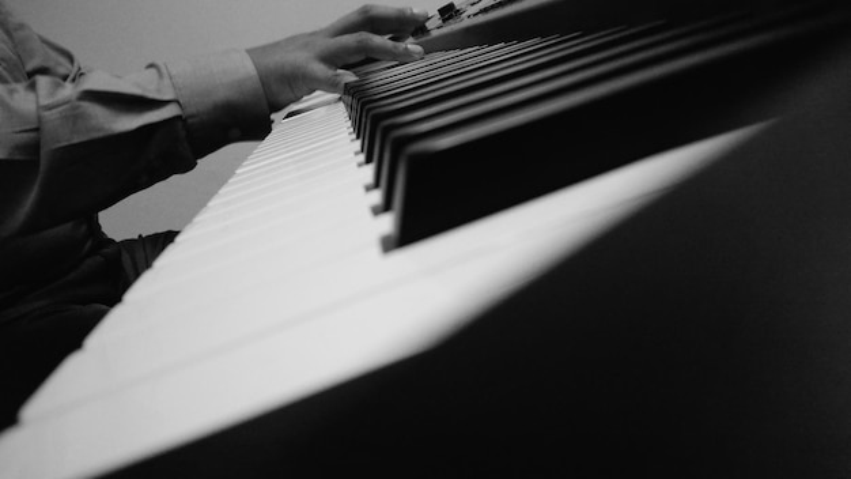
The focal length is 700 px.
Prompt: What's the depth of the black piano key @ [476, 87] in this frame? Answer in inches.
Response: 7.3

Prompt: Tell me how long the black piano key @ [476, 87] is, end to end. Answer in inches.
Response: 3.4

